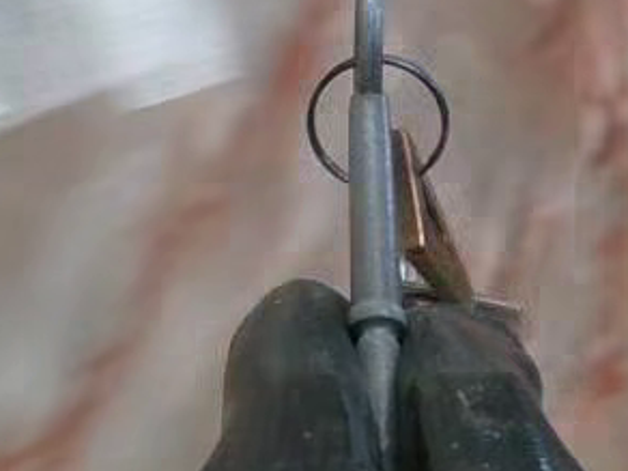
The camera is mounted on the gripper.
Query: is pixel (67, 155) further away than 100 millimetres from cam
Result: Yep
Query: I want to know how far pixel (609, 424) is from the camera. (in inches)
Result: 18.6 inches
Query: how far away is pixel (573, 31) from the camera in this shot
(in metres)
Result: 0.395 metres
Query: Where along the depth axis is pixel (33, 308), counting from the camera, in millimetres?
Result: 169 millimetres
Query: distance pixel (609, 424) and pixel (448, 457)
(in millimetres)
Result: 443 millimetres
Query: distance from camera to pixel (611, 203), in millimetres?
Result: 453 millimetres
